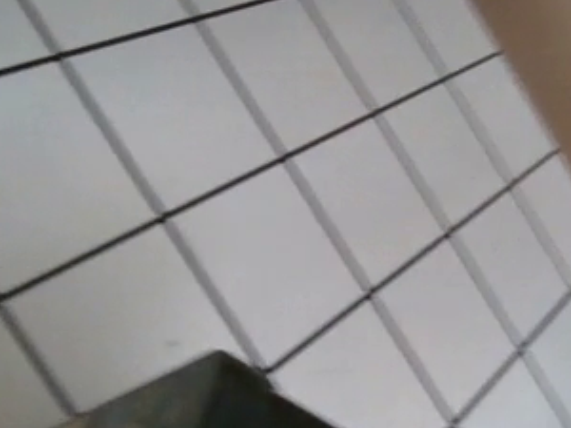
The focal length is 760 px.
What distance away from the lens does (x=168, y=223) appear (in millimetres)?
408

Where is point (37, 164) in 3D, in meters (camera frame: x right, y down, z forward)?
(-0.121, -0.023, 0.380)

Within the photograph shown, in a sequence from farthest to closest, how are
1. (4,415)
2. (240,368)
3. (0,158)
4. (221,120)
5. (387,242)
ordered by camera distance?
1. (387,242)
2. (221,120)
3. (0,158)
4. (4,415)
5. (240,368)

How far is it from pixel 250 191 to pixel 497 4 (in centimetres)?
38.9

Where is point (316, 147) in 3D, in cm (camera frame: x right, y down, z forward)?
(2.1, -4.2, 49.5)

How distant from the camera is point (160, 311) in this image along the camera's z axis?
15.11 inches

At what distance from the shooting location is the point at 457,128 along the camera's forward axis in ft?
1.944

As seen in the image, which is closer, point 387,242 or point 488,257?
point 387,242

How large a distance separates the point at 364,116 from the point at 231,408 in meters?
0.379

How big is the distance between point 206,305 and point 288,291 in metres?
0.055

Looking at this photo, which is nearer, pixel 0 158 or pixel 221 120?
pixel 0 158

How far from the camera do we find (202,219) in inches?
16.58

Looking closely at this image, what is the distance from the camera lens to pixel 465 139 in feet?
1.939

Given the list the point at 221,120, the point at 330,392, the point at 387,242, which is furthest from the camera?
the point at 387,242

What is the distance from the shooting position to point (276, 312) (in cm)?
42.4

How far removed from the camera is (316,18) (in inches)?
21.51

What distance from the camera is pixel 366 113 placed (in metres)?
0.536

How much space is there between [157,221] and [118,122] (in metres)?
0.058

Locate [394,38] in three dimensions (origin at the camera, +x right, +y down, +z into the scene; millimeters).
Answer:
(84, -132, 589)

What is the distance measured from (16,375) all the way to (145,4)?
235 mm

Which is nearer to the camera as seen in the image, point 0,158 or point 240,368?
point 240,368

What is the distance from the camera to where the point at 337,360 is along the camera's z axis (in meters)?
0.435

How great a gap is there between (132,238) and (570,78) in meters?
0.479
